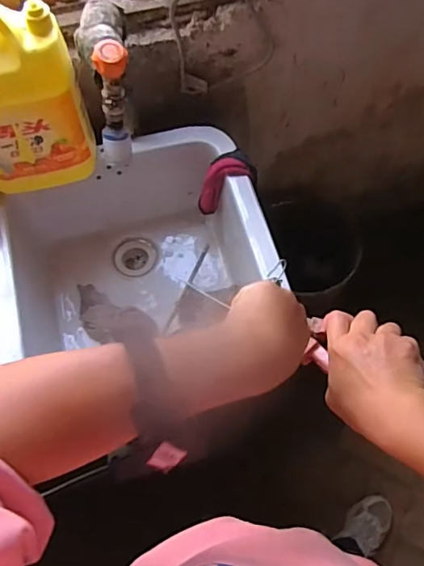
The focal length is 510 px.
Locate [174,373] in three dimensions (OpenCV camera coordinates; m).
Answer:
(-0.025, 0.062, 0.347)

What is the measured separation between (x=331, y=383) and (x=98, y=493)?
0.88 meters

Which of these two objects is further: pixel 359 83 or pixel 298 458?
pixel 298 458

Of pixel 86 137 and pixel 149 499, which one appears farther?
pixel 149 499

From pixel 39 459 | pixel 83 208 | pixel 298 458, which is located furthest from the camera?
pixel 298 458

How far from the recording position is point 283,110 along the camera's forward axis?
1052mm

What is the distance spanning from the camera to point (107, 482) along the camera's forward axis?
46.08 inches

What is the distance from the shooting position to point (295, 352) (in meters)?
0.40

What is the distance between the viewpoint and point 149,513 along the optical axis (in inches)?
47.66

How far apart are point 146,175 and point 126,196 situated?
0.182ft

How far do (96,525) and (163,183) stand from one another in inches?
30.82

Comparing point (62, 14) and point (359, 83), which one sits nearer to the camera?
point (62, 14)

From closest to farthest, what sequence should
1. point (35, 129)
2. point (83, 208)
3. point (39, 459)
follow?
point (39, 459)
point (35, 129)
point (83, 208)

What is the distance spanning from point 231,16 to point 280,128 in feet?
1.03

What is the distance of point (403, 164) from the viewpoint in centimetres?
137.1

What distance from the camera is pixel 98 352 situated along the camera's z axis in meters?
0.33

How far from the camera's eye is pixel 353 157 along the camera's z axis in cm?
129.5

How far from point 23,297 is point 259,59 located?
0.57m

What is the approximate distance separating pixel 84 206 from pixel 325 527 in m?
1.00

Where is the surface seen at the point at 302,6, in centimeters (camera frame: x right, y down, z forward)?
(14.6, -44.3, 83.9)

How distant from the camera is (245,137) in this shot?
108.9 centimetres

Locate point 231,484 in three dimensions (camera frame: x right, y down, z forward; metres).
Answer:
(0.050, 0.515, 1.285)

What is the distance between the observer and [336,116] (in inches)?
44.54
